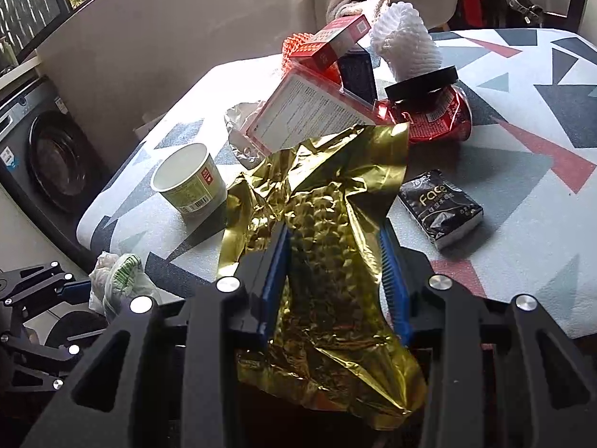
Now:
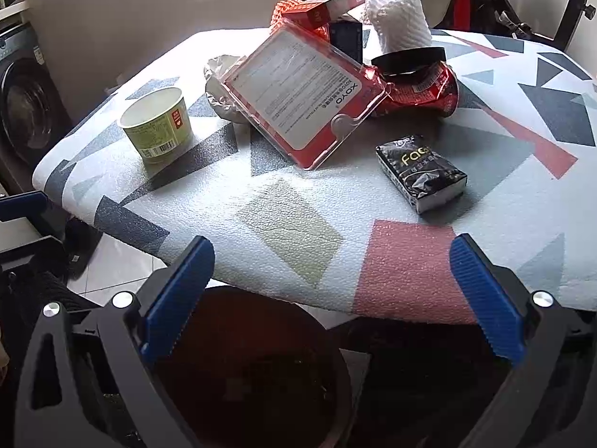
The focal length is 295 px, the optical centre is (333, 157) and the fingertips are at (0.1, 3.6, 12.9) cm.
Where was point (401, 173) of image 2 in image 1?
[420, 213]
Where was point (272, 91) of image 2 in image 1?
[292, 139]
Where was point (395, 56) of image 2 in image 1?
[405, 85]
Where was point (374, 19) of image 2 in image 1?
[380, 52]
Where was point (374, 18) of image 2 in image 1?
[379, 51]
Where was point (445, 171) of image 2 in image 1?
[461, 208]
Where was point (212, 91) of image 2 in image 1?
[235, 143]
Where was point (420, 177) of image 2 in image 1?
[437, 217]
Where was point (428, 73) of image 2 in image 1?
[440, 100]
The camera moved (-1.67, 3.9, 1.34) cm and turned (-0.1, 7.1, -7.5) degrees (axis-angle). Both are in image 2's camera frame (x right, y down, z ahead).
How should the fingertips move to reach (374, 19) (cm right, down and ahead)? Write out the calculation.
Match in image 1: (380, 52)
Lens distortion: too large to triangulate
Estimated depth ~ 28.4 cm
Right of the camera ~ 4.4 cm
Down from the camera ~ -14.5 cm
Offset = (right, down, depth) - fingertips = (4.4, -14.5, 28.4) - (0.1, 3.6, 12.9) = (4.3, -18.1, 15.5) cm
Would closing now pinch that exact spot? no
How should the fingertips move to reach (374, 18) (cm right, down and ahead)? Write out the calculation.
Match in image 1: (379, 51)
Lens distortion: too large to triangulate
Estimated depth ~ 28.3 cm
Right of the camera ~ 4.3 cm
Down from the camera ~ -14.6 cm
Offset = (right, down, depth) - fingertips = (4.3, -14.6, 28.3) - (0.1, 3.6, 12.9) = (4.2, -18.2, 15.4) cm
Would closing now pinch that exact spot? no
